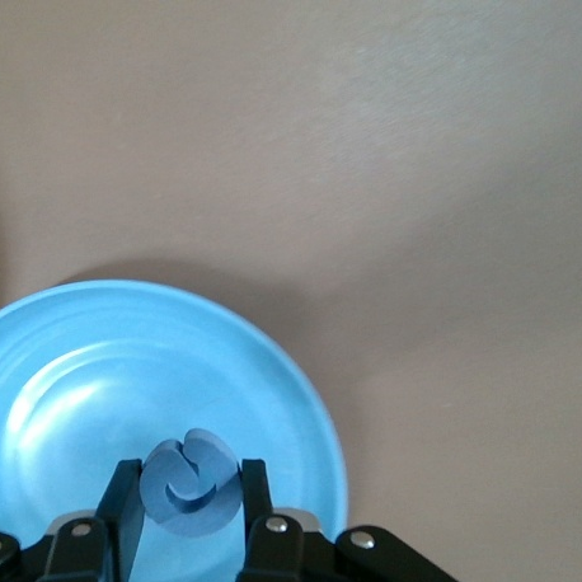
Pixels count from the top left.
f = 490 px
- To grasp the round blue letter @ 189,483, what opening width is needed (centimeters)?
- 3 centimeters
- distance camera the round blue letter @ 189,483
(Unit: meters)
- 0.14 meters
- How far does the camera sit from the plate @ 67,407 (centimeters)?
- 24 centimeters
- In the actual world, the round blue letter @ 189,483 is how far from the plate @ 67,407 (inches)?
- 5 inches
